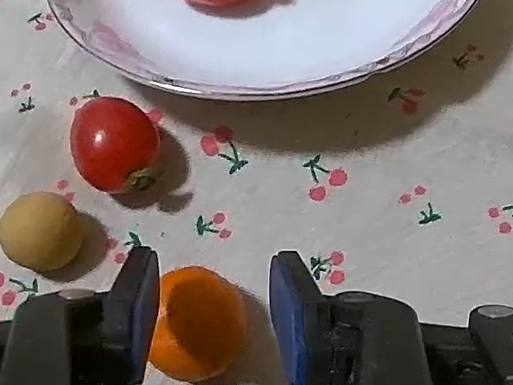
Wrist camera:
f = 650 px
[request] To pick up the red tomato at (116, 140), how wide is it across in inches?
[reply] 1.2 in
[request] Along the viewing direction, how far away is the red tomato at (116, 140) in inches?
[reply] 8.4 in
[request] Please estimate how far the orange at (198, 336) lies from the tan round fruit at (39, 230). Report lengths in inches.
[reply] 2.6 in
